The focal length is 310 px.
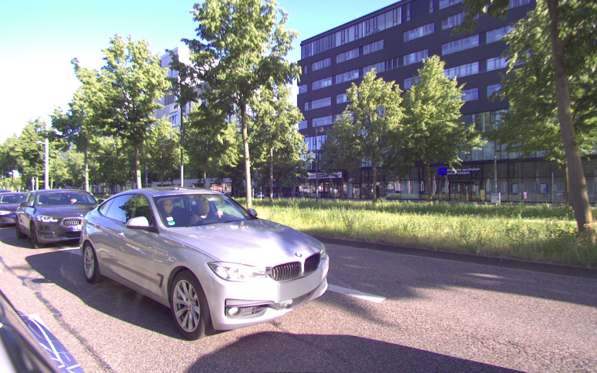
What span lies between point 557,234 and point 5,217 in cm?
1771

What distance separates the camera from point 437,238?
23.1ft

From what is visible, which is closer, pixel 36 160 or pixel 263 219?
pixel 263 219

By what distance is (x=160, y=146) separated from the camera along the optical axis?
4075 centimetres

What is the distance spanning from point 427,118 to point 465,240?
22.4 metres

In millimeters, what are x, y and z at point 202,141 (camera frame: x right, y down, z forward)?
(-9535, -4451, 32467)

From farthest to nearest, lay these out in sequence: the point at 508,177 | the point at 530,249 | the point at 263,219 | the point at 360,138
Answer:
the point at 508,177 → the point at 360,138 → the point at 530,249 → the point at 263,219

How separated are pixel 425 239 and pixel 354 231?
1803mm

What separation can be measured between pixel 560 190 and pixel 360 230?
122ft

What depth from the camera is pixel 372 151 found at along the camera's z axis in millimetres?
21087

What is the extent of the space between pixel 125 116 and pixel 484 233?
67.3 feet

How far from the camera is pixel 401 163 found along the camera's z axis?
94.7ft

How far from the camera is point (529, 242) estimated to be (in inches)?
236

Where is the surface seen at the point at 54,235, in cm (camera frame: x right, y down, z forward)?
(-603, 122, 781)

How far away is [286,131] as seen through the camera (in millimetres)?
28904

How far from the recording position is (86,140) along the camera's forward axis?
24338mm

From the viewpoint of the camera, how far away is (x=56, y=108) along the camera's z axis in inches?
944

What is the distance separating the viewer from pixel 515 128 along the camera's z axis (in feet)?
49.2

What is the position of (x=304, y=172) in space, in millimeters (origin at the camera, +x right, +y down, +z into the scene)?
(1354, -1702, 40345)

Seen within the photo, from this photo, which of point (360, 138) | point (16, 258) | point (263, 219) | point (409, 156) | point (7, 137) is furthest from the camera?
point (7, 137)

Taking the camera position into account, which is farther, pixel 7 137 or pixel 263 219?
pixel 7 137

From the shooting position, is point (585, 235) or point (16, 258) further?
point (16, 258)

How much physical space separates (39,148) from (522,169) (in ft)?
188
